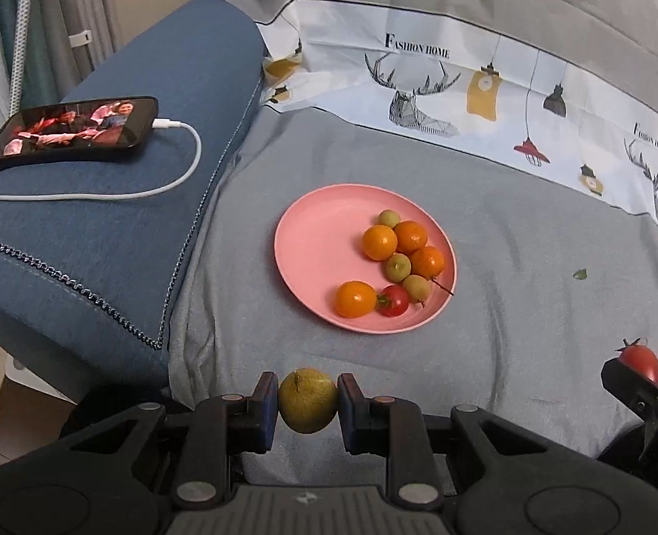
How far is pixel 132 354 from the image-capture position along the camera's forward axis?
0.250 m

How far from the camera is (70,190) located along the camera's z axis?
0.233m

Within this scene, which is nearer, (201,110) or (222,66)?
(201,110)

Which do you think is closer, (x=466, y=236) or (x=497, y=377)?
(x=497, y=377)

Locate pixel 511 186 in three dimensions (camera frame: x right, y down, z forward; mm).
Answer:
(293, -132, 547)

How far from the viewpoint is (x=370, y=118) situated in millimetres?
597

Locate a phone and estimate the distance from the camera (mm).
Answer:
[72,128], 254 mm

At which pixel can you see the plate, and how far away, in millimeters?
(313, 235), 425 millimeters

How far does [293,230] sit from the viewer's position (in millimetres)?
417

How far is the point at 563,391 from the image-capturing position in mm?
350

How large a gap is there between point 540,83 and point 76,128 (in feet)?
2.577

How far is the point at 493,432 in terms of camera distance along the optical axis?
3.31 inches

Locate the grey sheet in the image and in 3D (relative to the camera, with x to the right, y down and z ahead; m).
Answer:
[497, 235], at (0.230, -0.046, 0.480)

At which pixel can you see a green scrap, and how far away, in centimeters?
(579, 273), 46.0 centimeters

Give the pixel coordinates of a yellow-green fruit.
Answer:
(308,399)

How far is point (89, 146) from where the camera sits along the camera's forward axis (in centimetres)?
24.6

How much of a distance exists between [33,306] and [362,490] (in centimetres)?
23.2

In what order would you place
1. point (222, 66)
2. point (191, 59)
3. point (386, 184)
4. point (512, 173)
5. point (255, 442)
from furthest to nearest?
point (512, 173) > point (386, 184) > point (222, 66) > point (191, 59) > point (255, 442)

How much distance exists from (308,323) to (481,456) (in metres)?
0.301

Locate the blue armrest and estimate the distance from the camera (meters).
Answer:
(116, 235), 0.247 meters

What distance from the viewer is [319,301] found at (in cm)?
37.6

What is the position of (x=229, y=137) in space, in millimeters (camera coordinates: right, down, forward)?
(-129, -173, 467)

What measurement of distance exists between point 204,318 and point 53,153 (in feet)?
0.673
